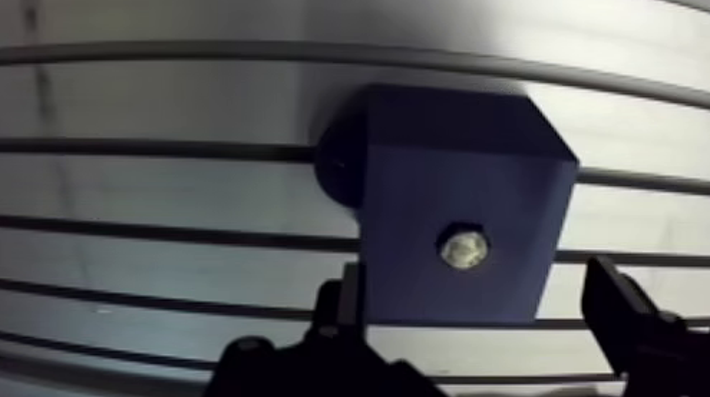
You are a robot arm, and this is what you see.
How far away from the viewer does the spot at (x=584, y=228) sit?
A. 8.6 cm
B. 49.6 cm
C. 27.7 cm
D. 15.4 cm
C

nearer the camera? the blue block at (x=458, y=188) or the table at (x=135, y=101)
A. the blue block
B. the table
A

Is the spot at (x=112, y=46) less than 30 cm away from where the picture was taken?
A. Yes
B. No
A

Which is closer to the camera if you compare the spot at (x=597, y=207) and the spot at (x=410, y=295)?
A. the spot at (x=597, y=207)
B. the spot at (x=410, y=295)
B

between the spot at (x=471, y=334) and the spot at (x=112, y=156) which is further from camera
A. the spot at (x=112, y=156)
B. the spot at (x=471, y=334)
B

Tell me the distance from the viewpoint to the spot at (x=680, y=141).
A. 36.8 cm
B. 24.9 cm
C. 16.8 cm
B

